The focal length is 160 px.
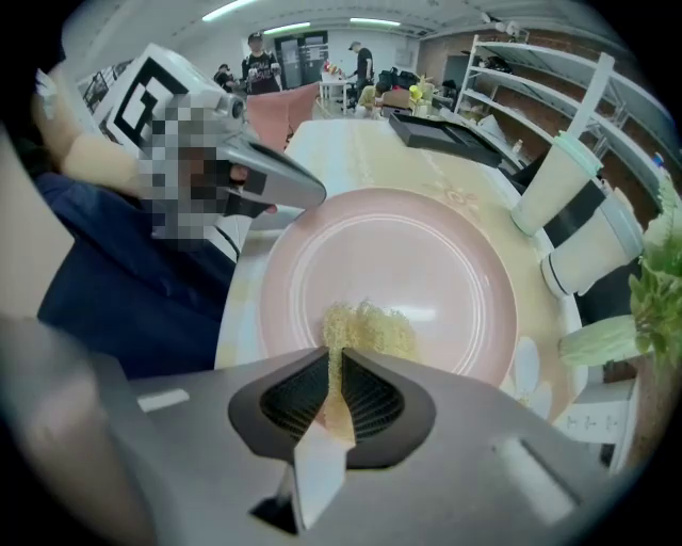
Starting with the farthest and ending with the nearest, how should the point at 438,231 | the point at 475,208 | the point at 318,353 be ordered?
the point at 475,208
the point at 438,231
the point at 318,353

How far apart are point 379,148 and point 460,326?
0.38 metres

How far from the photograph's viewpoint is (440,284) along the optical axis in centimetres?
15.6

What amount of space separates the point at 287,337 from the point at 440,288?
0.16m

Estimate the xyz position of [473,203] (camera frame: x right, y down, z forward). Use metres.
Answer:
(0.245, -0.117, 0.226)

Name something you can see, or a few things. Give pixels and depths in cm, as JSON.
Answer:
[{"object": "round pink plate", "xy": [426, 268], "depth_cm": 16.6}, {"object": "frayed yellow sponge", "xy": [368, 330], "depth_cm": 11.8}]

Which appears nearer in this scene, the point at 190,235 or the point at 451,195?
the point at 190,235

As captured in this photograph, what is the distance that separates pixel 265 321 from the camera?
0.384 feet

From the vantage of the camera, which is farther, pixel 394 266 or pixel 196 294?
pixel 196 294

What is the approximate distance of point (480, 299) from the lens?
13.9 cm

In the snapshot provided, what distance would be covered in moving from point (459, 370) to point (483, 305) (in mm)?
74

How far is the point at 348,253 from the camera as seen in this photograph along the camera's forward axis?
0.18 meters

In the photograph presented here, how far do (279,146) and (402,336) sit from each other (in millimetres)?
1793

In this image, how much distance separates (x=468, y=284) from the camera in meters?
0.15

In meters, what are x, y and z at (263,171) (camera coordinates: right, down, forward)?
(-0.055, -0.073, 0.105)

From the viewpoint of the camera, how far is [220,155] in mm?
84

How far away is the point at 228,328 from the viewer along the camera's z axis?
144mm

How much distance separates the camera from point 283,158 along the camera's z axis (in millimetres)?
143
